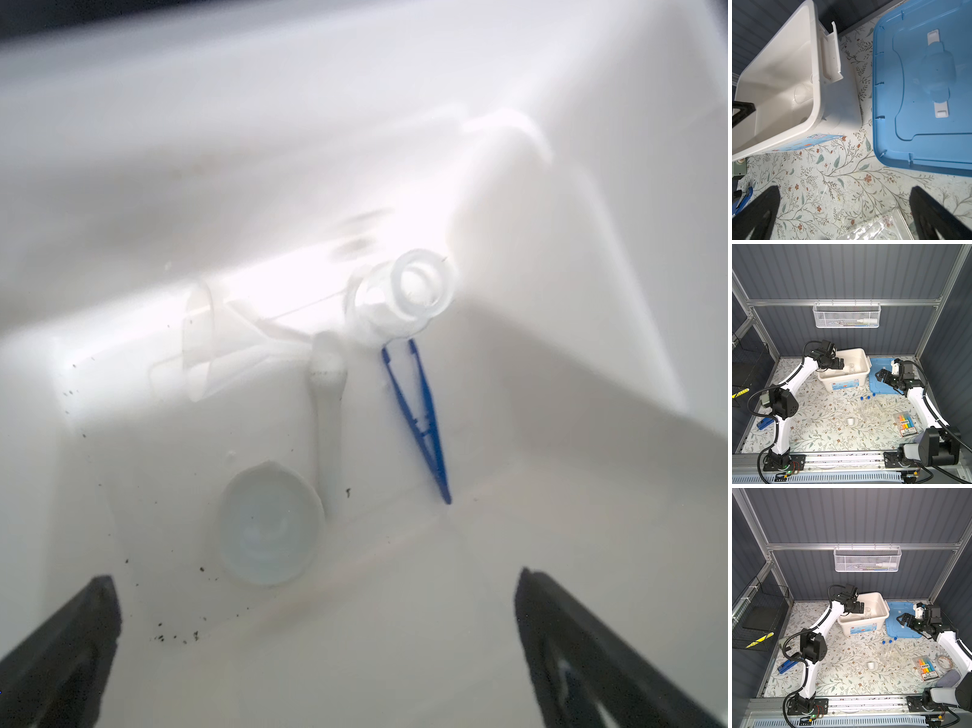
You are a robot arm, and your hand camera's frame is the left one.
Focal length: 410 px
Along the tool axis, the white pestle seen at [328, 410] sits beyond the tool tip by 170 mm.
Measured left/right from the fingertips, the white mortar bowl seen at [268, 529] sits 30 mm to the left.
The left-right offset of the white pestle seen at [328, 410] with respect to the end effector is 9 mm to the right.
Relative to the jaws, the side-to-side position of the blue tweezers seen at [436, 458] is 84 mm to the right.
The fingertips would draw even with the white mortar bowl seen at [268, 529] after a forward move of 127 mm.
